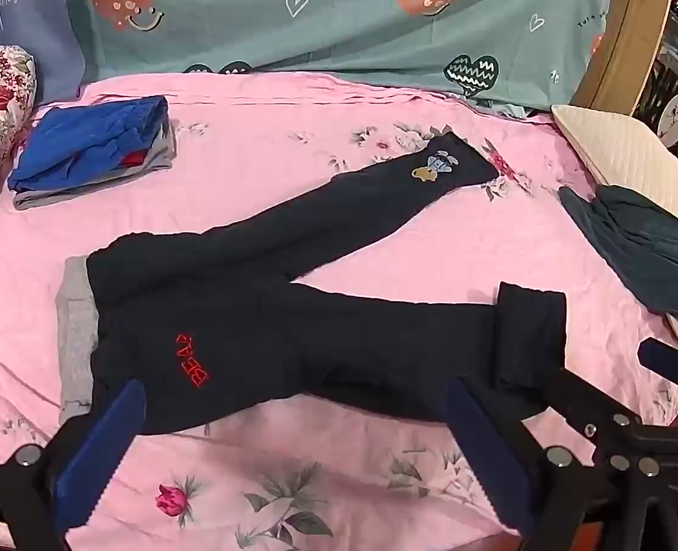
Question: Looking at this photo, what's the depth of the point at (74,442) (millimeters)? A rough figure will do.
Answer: 66

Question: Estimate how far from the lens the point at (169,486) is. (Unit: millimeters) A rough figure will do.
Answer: 237

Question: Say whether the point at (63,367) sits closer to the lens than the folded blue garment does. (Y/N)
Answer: Y

